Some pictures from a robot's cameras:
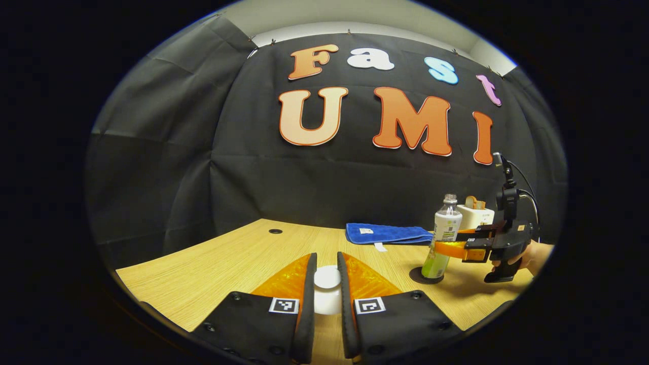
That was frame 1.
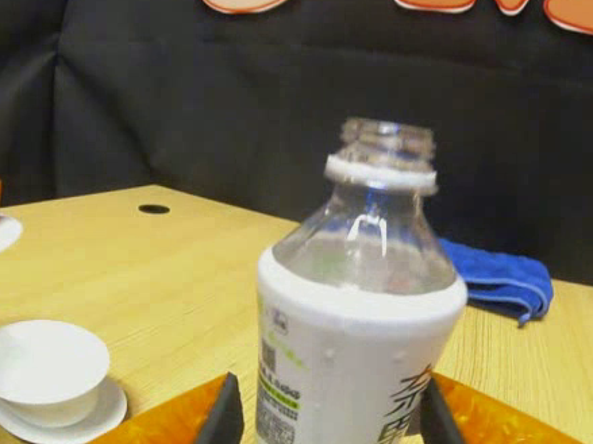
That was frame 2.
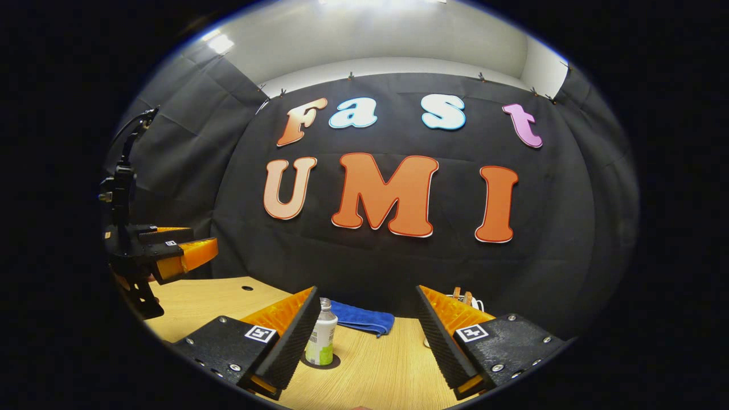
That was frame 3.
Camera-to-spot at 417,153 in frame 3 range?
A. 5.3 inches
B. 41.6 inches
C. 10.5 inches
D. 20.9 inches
D. 20.9 inches
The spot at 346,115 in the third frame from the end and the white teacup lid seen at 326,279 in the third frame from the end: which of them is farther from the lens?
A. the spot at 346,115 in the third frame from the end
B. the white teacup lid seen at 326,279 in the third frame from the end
A. the spot at 346,115 in the third frame from the end
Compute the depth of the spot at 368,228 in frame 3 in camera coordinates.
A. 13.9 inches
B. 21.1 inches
B. 21.1 inches
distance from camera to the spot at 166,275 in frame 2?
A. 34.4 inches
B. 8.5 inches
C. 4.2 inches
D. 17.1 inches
D. 17.1 inches
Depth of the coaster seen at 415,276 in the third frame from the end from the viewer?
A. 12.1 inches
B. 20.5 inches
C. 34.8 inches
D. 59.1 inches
A. 12.1 inches
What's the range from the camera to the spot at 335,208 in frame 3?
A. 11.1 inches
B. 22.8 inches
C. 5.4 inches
B. 22.8 inches
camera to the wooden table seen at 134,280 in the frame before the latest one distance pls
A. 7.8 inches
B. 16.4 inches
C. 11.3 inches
B. 16.4 inches
